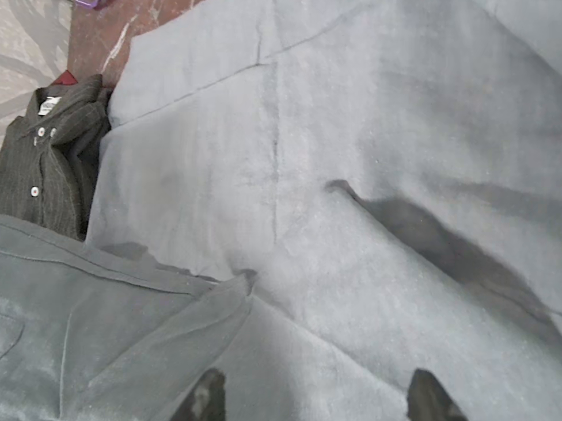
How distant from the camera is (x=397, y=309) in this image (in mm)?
187

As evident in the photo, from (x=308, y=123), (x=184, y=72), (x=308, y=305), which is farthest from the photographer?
(x=184, y=72)

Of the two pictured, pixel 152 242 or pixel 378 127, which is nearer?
pixel 378 127

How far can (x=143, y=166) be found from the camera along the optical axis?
17.43 inches

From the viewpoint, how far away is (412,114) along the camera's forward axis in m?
0.200

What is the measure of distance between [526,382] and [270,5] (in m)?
0.281

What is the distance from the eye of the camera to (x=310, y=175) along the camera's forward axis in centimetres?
26.0

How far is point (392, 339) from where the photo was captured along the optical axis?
7.43 inches

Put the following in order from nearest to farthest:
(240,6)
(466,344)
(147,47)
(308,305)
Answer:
(466,344) < (308,305) < (240,6) < (147,47)

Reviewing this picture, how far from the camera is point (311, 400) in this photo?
0.728 ft

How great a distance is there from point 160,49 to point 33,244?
0.775 ft

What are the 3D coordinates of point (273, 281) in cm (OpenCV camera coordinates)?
(-0.4, 4.3, 26.8)

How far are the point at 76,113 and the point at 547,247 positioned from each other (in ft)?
1.616

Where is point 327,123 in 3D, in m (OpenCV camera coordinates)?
(0.032, -0.055, 0.253)

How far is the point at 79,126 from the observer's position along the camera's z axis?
0.473m

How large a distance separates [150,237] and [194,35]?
20.1cm

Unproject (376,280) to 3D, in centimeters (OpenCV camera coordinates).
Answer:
(4.9, 3.2, 19.7)

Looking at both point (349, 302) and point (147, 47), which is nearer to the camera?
point (349, 302)

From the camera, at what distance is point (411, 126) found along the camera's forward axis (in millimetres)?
200

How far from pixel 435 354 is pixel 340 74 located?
16.4cm

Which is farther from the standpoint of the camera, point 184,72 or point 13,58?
point 13,58

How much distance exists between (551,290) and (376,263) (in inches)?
3.02

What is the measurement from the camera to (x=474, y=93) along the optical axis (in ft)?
0.591
